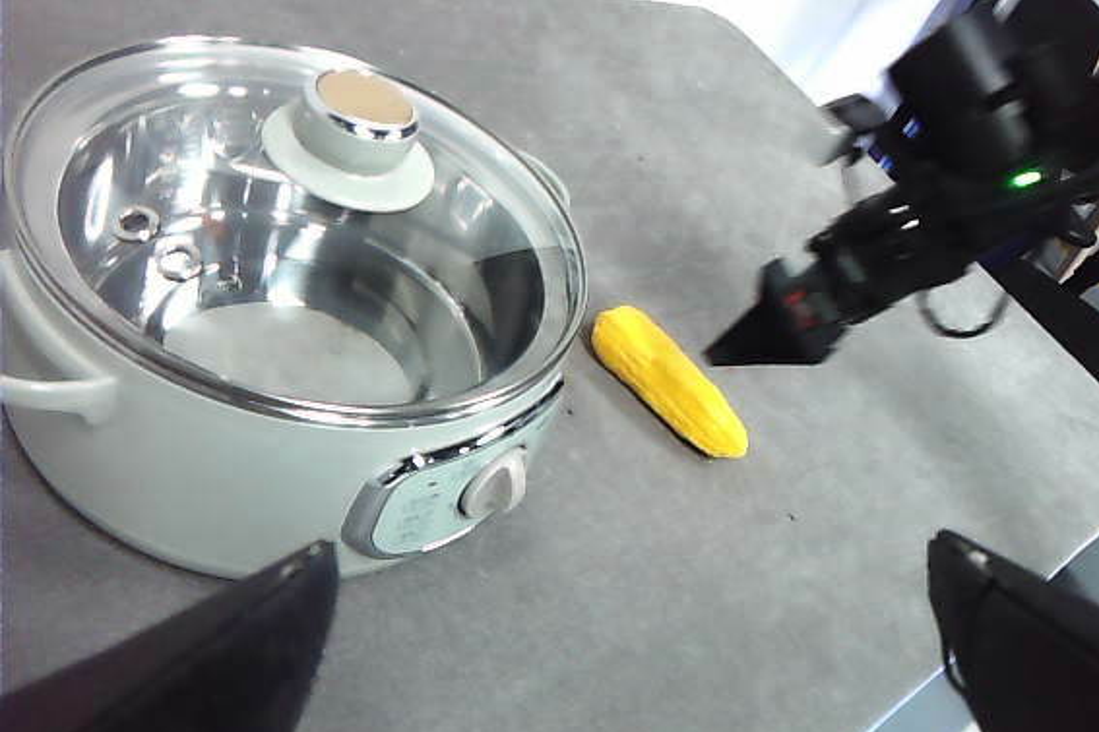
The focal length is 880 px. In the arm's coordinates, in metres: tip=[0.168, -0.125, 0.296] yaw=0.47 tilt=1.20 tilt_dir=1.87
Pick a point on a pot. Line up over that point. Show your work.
Pot: at (272, 423)
Where the gripper would land: below the picture
Offset right in the picture ~ -0.071 m
Offset up in the picture ~ 0.138 m
Picture right, in the arm's axes = (cos(yaw), sin(yaw)) = (cos(0.47), sin(0.47)) = (0.892, 0.453)
Picture up, in the arm's axes = (-sin(yaw), cos(yaw)) = (-0.453, 0.892)
Move = offset right * picture right + offset up * picture up = -0.071 * (0.892, 0.453) + 0.138 * (-0.453, 0.892) = (-0.126, 0.091) m
Target = tip + move = (0.168, -0.125) + (-0.126, 0.091) = (0.042, -0.034) m
Length of the move = sqrt((-0.126)**2 + 0.091**2) = 0.155 m
Lined up to begin with (within 0.02 m)? 0.155 >= 0.02, so no
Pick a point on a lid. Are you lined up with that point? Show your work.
Lid: at (291, 233)
Where the gripper would land: below the picture
Offset right in the picture ~ -0.104 m
Offset up in the picture ~ 0.320 m
Picture right, in the arm's axes = (cos(yaw), sin(yaw)) = (cos(0.47), sin(0.47)) = (0.892, 0.453)
Picture up, in the arm's axes = (-sin(yaw), cos(yaw)) = (-0.453, 0.892)
Move = offset right * picture right + offset up * picture up = -0.104 * (0.892, 0.453) + 0.320 * (-0.453, 0.892) = (-0.238, 0.238) m
Target = tip + move = (0.168, -0.125) + (-0.238, 0.238) = (-0.070, 0.113) m
Length of the move = sqrt((-0.238)**2 + 0.238**2) = 0.337 m
Lined up (within 0.02 m)? 0.337 >= 0.02, so no
